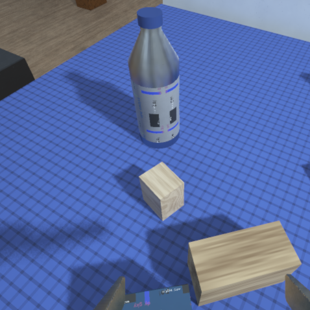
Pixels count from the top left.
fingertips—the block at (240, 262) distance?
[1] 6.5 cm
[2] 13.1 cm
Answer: [2]
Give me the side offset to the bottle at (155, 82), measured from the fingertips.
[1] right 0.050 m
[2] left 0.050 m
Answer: [2]
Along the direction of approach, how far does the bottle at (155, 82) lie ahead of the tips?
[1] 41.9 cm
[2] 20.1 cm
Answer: [2]
